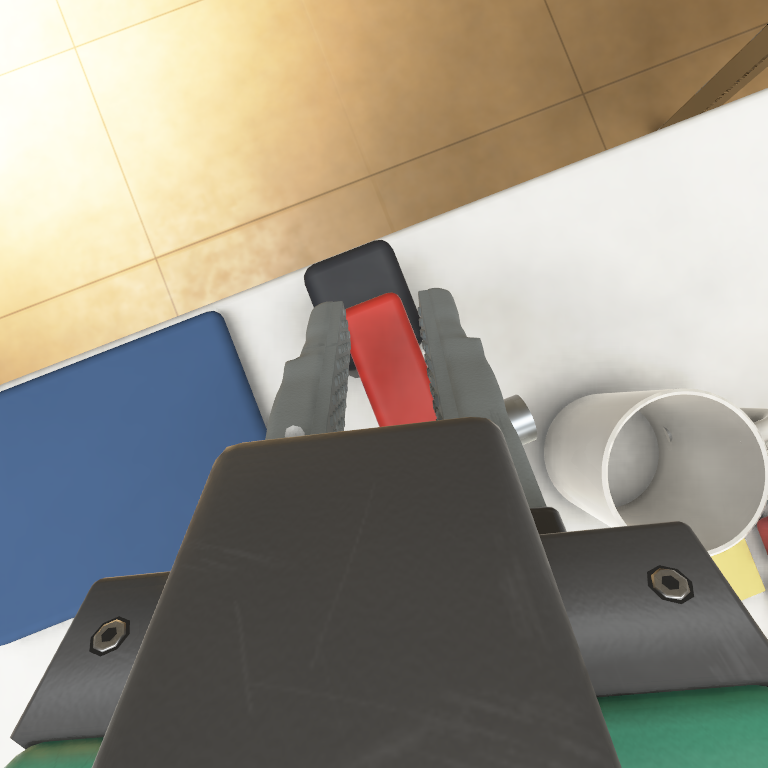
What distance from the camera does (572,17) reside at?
1.267m

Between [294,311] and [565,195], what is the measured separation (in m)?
0.210

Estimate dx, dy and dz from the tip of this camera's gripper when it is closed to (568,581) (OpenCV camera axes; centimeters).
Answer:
(2.2, 4.7, -11.0)

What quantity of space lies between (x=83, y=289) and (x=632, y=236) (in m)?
1.318

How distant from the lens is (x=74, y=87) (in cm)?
125.2

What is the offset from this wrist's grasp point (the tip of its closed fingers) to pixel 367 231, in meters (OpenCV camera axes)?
(-0.043, -0.375, 1.080)

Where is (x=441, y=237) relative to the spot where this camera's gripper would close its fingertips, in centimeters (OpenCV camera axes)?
(4.1, -8.1, 17.2)

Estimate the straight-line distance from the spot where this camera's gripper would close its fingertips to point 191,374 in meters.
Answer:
0.198

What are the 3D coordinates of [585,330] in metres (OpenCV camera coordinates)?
(0.143, -0.038, 0.338)

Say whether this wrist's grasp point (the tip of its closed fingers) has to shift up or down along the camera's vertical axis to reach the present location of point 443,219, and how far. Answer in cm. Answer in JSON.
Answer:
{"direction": "up", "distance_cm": 9.4}

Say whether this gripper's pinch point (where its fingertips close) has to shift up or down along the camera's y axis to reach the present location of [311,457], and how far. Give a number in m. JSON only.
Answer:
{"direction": "down", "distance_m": 0.031}

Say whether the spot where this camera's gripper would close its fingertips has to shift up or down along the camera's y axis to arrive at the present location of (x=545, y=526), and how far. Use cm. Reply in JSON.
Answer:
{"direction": "down", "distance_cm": 4.5}

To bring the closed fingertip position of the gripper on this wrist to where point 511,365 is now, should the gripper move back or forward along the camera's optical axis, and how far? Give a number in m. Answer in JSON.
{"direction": "forward", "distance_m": 0.170}

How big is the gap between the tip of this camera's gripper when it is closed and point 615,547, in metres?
0.119

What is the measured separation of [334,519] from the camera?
0.136 ft

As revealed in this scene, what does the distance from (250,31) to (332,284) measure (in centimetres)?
138.3

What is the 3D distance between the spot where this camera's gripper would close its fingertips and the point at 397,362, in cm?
4.5

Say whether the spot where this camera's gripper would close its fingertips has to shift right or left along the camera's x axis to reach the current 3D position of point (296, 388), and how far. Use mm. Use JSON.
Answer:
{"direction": "left", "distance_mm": 22}

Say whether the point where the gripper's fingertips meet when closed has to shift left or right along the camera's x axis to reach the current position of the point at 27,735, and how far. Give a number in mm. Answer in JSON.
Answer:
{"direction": "left", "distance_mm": 37}

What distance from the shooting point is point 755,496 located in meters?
0.245
